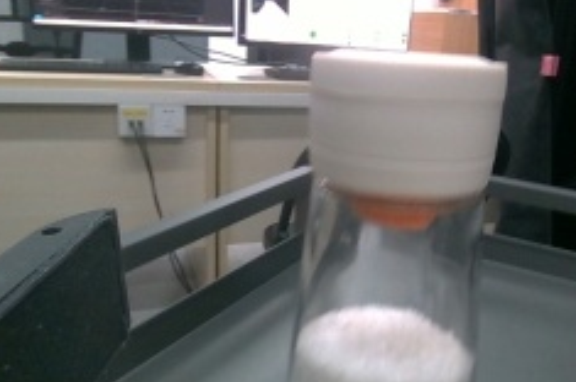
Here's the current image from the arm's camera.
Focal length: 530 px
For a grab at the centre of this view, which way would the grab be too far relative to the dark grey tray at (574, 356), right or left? left
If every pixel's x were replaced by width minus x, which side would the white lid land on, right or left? left
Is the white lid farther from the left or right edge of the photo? left
